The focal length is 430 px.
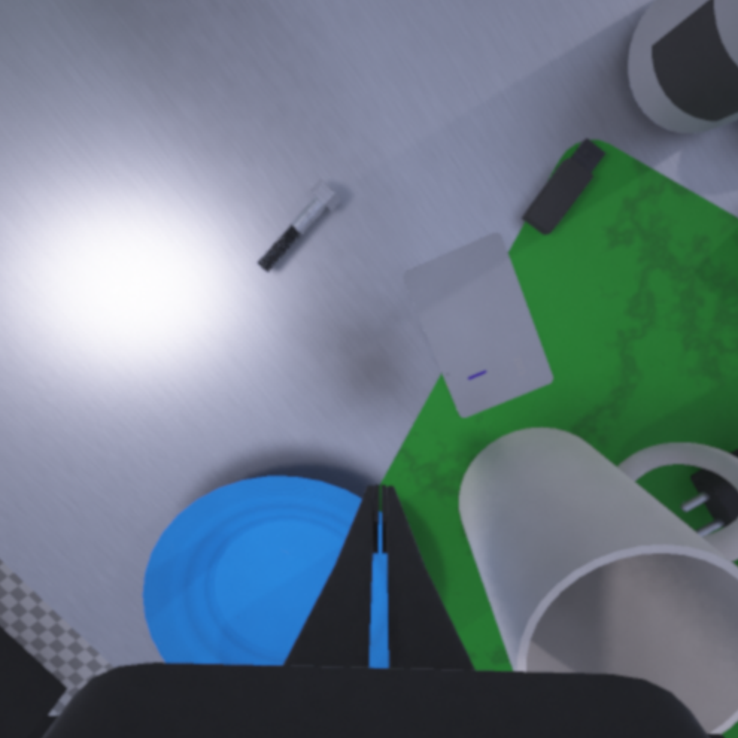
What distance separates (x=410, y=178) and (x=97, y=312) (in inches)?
6.97

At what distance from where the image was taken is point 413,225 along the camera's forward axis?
0.214m

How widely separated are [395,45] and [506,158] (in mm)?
74

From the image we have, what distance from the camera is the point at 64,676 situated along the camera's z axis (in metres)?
1.096

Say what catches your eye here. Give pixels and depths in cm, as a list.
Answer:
- plate (252,571): 25.6 cm
- mug (625,606): 20.8 cm
- bolt (300,224): 20.5 cm
- card (479,325): 22.4 cm
- plug (564,188): 19.9 cm

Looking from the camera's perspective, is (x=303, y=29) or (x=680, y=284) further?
(x=680, y=284)

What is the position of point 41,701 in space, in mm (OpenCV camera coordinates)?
(-765, 775, 1041)

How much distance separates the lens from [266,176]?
0.209 m

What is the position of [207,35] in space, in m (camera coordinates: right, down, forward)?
(-0.075, -0.157, 0.195)

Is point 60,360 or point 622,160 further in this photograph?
point 60,360

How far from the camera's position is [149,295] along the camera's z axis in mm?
224

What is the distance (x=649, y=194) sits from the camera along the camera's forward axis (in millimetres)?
208

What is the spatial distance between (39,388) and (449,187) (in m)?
0.244

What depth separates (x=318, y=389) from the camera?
0.234m

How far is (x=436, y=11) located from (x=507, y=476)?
8.67 inches

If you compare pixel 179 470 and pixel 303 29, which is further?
pixel 179 470

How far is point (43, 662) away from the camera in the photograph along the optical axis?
3.568ft

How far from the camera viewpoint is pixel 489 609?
0.265m
